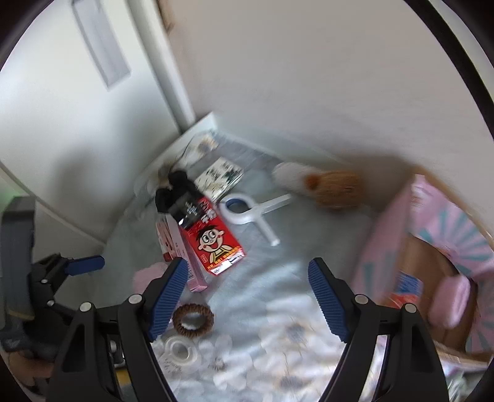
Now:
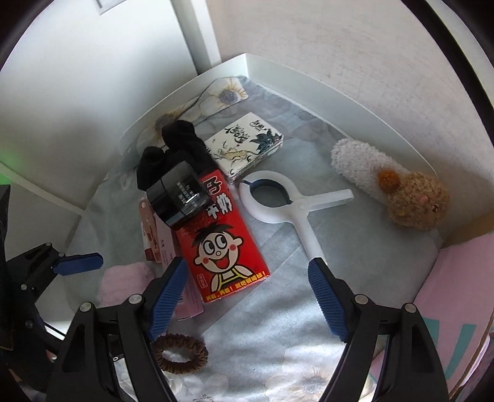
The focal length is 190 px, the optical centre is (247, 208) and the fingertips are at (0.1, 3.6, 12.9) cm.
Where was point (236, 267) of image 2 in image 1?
[222, 246]
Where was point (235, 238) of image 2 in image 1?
[219, 231]
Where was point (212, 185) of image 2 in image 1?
[203, 205]
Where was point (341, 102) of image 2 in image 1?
[278, 138]
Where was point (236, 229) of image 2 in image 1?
[220, 227]
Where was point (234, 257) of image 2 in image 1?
[220, 241]
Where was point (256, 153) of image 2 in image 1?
[226, 183]
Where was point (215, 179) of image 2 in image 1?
[204, 201]
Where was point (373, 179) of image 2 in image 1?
[302, 184]
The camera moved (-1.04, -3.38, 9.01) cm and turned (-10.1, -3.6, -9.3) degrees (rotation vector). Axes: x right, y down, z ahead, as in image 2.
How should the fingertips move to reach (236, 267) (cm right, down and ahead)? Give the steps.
In image 1: (222, 246)
Lens distortion: small
With the camera's turn undone = (222, 246) rotated by (10.1, 3.6, 9.3) degrees = (231, 209)
Disparity in y = 209 - 267 = -58 px
Pixels from centre = 209 - 208 = 1 px
Depth = (focal length * move down - pixels from centre * move ahead) / disparity = (190 * (-3.38) - 1 * 9.01) / (-58) = (-642.2 - 9.01) / (-58) = -651.21 / (-58) = 11.2 cm
Right of the camera = (x - centre x) * depth / focal length = (236 - 247) * 11.2 / 190 = -0.6 cm
Down from the camera = (y - centre y) * depth / focal length = (267 - 208) * 11.2 / 190 = 3.5 cm
From the fingertips = (right, down, depth) - fingertips = (-0.6, 3.5, 11.2) - (0.1, 3.6, 12.9) = (-0.7, -0.1, -1.7) cm
Would closing now pinch that exact spot? yes
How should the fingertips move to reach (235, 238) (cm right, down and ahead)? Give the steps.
In image 1: (219, 231)
Lens distortion: small
With the camera's turn undone = (219, 231) rotated by (10.1, 3.6, 9.3) degrees = (231, 194)
Disparity in y = 194 - 238 = -44 px
Pixels from centre = 194 - 208 = -14 px
Depth = (focal length * move down - pixels from centre * move ahead) / disparity = (190 * (-3.38) - (-14) * 9.01) / (-44) = (-642.2 - (-126.14)) / (-44) = -516.06 / (-44) = 11.7 cm
Right of the camera = (x - centre x) * depth / focal length = (235 - 247) * 11.7 / 190 = -0.7 cm
Down from the camera = (y - centre y) * depth / focal length = (238 - 208) * 11.7 / 190 = 1.8 cm
From the fingertips = (right, down, depth) - fingertips = (-0.7, 1.8, 11.7) - (0.1, 3.6, 12.9) = (-0.8, -1.8, -1.2) cm
Would closing now pinch that exact spot? no
